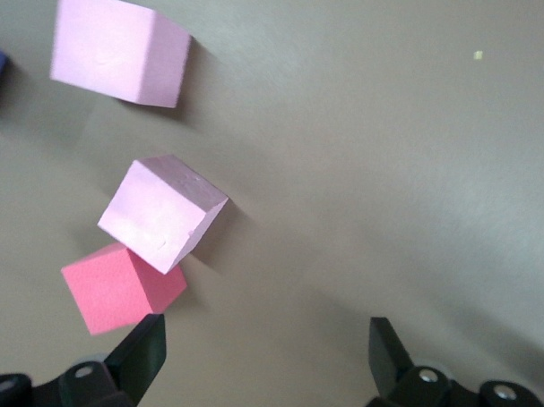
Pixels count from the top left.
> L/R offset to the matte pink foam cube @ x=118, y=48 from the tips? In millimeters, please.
left: 101
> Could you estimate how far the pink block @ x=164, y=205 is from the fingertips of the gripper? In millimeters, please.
129
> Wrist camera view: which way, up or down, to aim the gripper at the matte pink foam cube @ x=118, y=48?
up
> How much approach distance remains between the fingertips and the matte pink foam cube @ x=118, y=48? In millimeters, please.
74
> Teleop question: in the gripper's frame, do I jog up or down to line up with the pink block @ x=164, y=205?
up
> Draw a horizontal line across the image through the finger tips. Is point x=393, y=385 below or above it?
below
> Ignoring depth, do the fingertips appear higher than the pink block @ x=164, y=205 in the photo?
no
